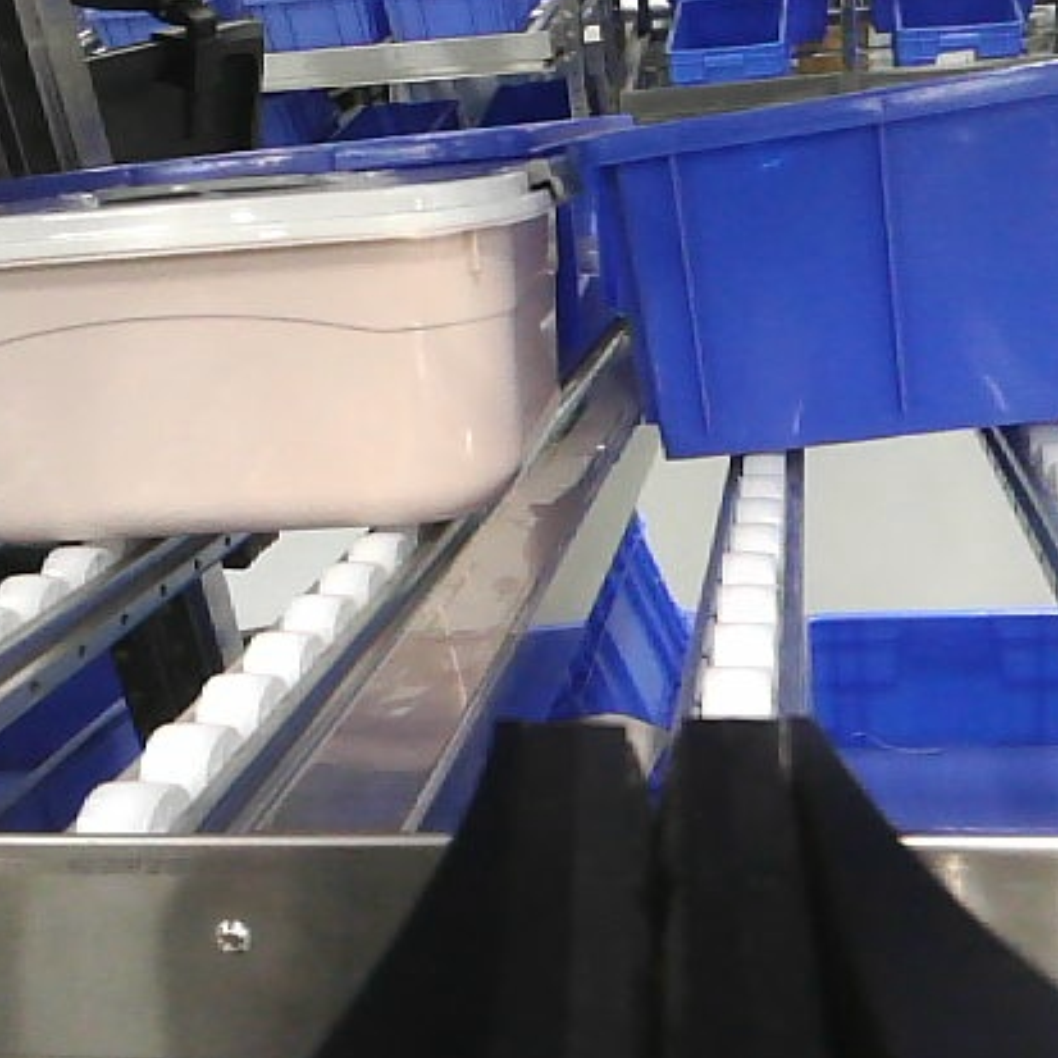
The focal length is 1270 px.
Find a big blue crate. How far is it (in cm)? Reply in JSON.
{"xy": [1051, 224], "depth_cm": 60.1}
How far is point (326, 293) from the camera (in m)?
0.524
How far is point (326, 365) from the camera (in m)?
0.539
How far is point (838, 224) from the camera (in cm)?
60.6
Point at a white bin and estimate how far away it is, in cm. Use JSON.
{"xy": [234, 349], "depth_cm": 54.0}
